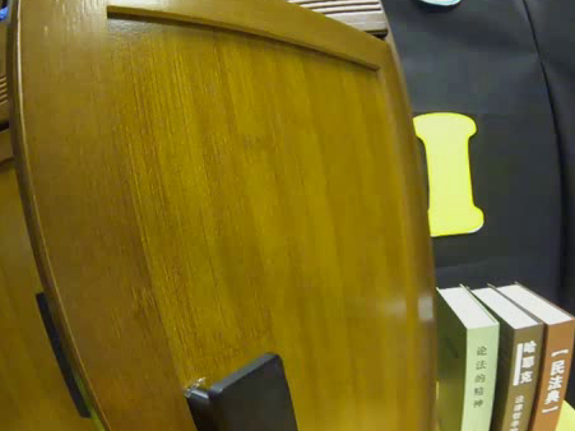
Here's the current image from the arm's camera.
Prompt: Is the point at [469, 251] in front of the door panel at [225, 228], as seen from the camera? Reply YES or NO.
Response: NO

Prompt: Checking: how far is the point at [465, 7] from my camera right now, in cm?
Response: I'd say 86.9 centimeters.

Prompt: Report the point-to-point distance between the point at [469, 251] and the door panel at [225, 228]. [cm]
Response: Around 88.8 centimeters.

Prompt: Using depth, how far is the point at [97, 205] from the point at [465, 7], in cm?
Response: ~111.5 centimeters

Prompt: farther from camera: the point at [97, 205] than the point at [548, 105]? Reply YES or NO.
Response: NO

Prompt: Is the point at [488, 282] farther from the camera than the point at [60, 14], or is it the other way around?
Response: The point at [488, 282] lies farther out.

